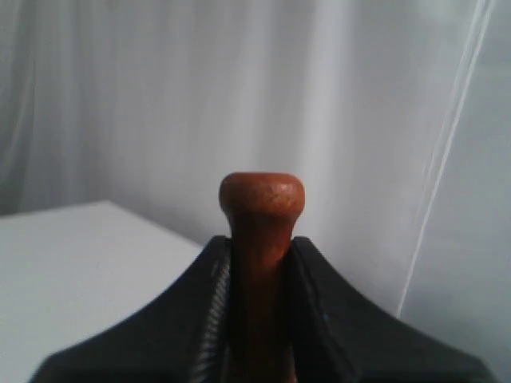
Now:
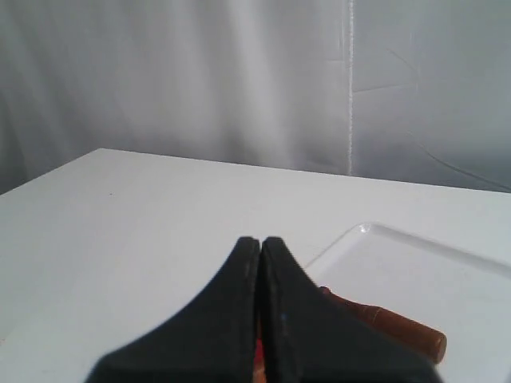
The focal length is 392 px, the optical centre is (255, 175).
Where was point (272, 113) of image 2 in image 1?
[316, 225]
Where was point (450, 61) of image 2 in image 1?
out of view
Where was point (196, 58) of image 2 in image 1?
[249, 140]
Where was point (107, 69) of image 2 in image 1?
[150, 123]
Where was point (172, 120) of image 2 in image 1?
[198, 196]
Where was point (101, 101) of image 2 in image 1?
[129, 153]
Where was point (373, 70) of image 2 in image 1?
[456, 216]
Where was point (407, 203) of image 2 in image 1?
out of view
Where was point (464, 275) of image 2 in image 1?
out of view
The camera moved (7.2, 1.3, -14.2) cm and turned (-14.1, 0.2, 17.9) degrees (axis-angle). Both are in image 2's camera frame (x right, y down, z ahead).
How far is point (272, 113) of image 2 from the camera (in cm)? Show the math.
Same point in image 1: (316, 225)
Lens distortion: small
Corrected for the turn = (316, 225) rotated by (14.1, -0.2, -17.9) degrees = (312, 108)
Shift in x = 312 - 272 = 40 px
Pixels from centre = 312 - 255 = 57 px
Depth = (focal length * move right - pixels from centre * move ahead) / shift = (392 * 7.2 - 57 * (-14.2)) / 40 = (2822.4 - (-809.4)) / 40 = 3631.8 / 40 = 90.8 cm
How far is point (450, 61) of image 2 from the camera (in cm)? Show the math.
Same point in image 1: out of view, so can't triangulate
Depth: about 67.8 cm
